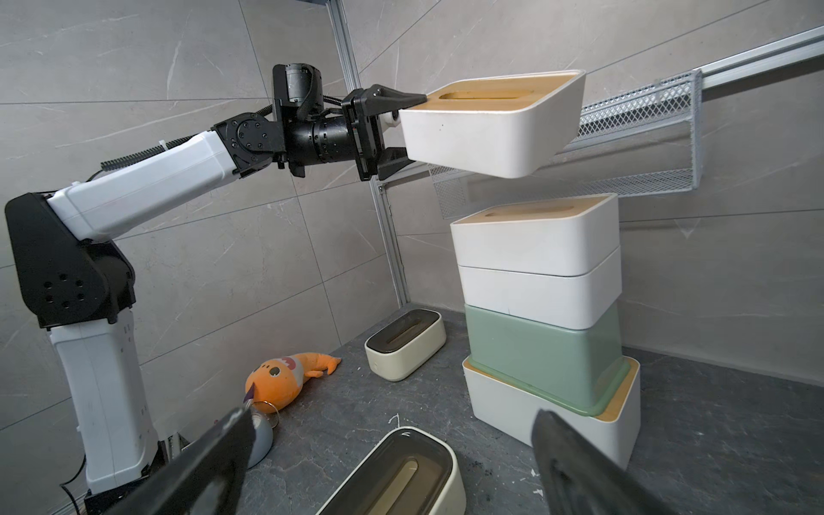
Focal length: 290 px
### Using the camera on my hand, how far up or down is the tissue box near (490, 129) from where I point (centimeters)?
up 6.8 centimeters

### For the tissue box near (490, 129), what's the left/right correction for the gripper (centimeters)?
right 8.2 centimeters

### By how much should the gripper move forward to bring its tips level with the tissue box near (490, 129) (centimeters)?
22.0 centimeters

